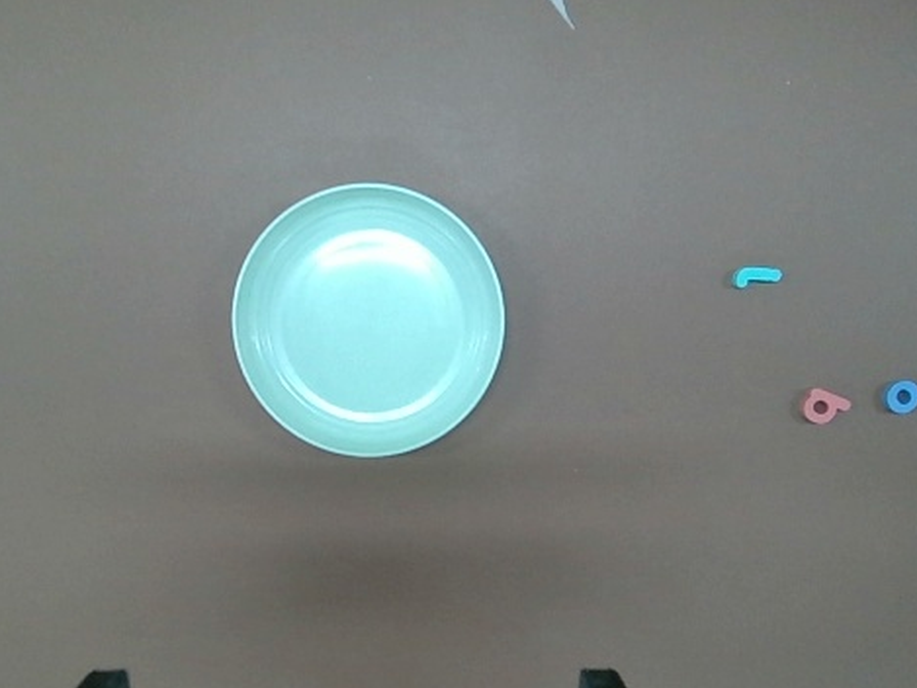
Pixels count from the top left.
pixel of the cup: No cup in view
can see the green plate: Yes
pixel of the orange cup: Orange cup not found
